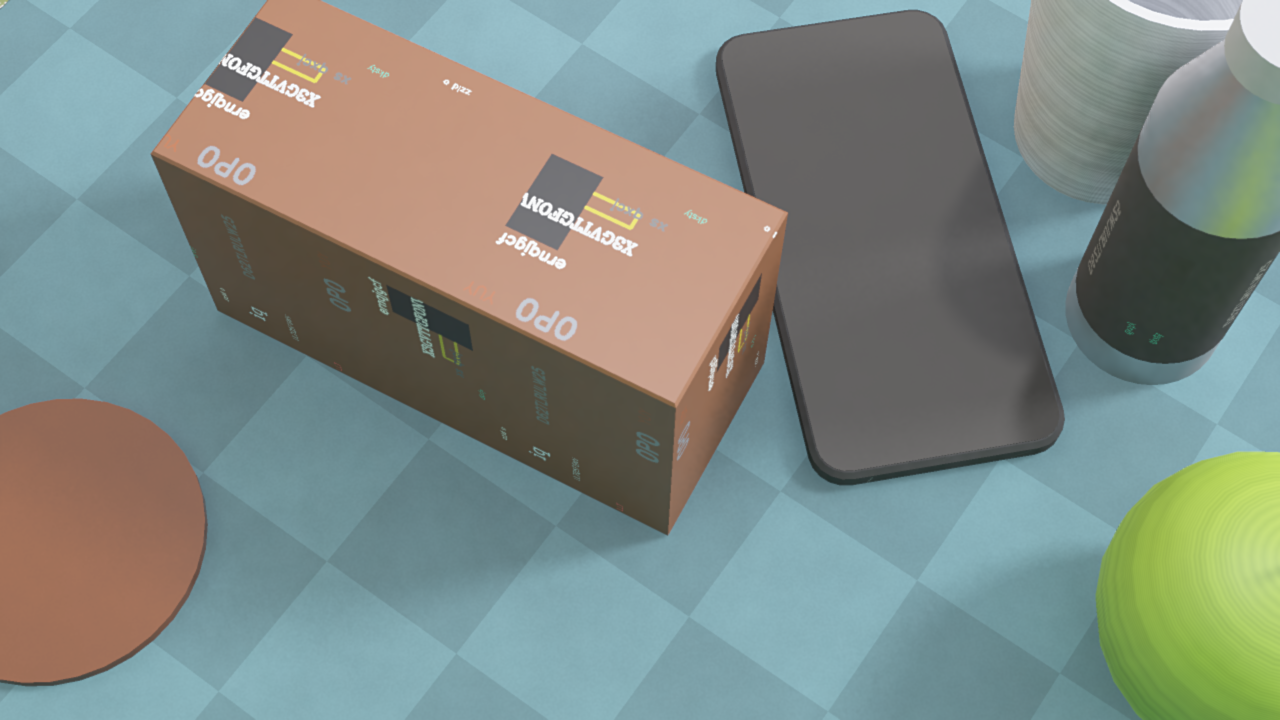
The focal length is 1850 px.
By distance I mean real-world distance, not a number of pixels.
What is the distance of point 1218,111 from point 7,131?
374 mm

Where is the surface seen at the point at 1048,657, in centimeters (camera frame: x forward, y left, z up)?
(52.3, -11.5, -8.4)

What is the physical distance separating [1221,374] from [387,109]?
10.37 inches

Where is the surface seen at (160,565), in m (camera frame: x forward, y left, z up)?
(0.529, 0.137, -0.059)

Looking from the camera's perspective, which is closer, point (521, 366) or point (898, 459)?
point (521, 366)

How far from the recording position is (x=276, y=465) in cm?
54.7

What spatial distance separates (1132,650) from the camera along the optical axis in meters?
0.473

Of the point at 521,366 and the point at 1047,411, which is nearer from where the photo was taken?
the point at 521,366

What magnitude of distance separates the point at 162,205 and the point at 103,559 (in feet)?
0.393

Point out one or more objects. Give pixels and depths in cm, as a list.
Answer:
- phone (887, 250): 57.1 cm

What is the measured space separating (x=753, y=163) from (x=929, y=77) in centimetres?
6.7

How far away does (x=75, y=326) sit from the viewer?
1.858ft

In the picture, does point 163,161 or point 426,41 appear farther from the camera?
point 426,41

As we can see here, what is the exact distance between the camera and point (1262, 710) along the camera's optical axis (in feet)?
1.489

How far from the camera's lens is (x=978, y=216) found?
1.891 feet

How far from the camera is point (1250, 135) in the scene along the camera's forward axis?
0.452m

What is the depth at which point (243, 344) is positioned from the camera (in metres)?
0.564

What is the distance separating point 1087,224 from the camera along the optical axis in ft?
1.919
